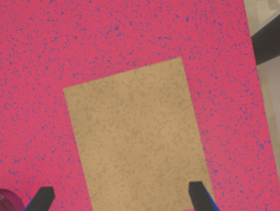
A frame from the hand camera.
closest to cam between the box at pixel (138, 142) and the surface at (20, 55)? Use a full sentence. Answer: The nearer to the camera, of the box at pixel (138, 142) and the surface at (20, 55), is the box at pixel (138, 142).
Could you work out the distance between the surface at (156, 8) and the box at pixel (138, 142) in cm? Use a full sentence. Answer: The real-world distance between the surface at (156, 8) and the box at pixel (138, 142) is approximately 16.2cm.
For this image, is the surface at (162, 110) less than 44cm away from the camera? True or false? Answer: True.
Please report the distance between the lens and the surface at (147, 119). Measure in cm. Use a full sentence. Answer: The depth of the surface at (147, 119) is 19.9cm.
What's the distance from my viewpoint to the surface at (20, 17) in cm? Use a full sentence. Answer: From the lens, the surface at (20, 17) is about 26.9cm away.
What's the depth of the surface at (156, 8) in this frame in cm? Use a full sentence. Answer: From the viewpoint of this photo, the surface at (156, 8) is 25.1cm away.
what depth is the surface at (237, 90) at
Measure in cm. Use a full sentence. Answer: The surface at (237, 90) is at a depth of 24.0cm.
Depth reading at the surface at (243, 88) in cm? Use a full sentence. Answer: In camera coordinates, the surface at (243, 88) has a depth of 23.9cm.
